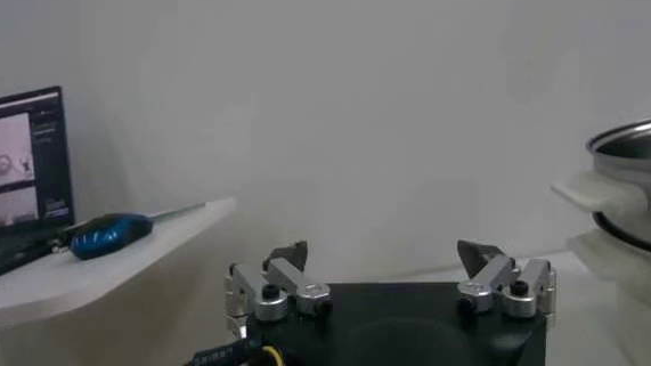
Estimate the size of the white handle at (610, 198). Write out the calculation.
Real size ≈ 7.7 cm
Opposite edges: (558, 181), (646, 210)
Size in pixels = √((646 - 558)² + (210 - 181)²) = 93 px
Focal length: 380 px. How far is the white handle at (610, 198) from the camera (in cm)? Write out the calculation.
Depth = focal length · real size / size in pixels = 380 · 7.7 / 93 = 31.5 cm
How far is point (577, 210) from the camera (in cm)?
61.2
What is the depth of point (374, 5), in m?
0.607
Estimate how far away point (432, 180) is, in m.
0.634
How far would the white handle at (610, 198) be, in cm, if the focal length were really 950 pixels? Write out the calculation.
Depth = focal length · real size / size in pixels = 950 · 7.7 / 93 = 78.7 cm
